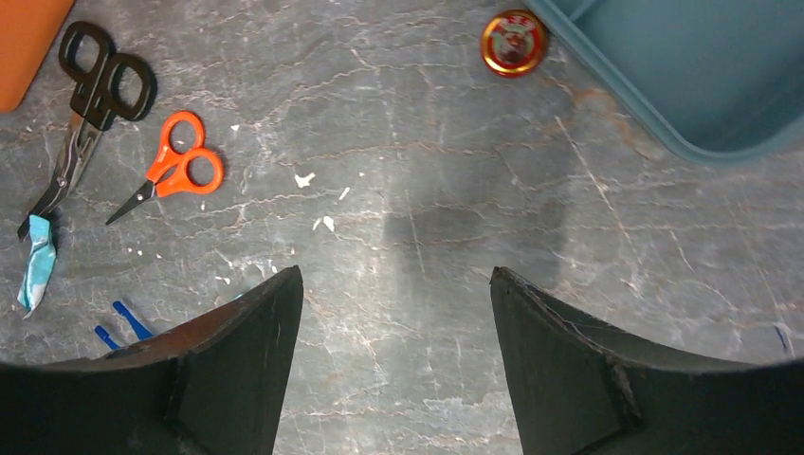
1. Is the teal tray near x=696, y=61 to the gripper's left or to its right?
Right
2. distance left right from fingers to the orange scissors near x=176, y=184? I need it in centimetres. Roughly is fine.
12 cm to the left
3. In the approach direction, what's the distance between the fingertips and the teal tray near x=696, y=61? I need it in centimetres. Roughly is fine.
Around 7 cm
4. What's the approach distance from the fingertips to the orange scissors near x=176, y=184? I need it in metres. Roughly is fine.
Around 0.08 m
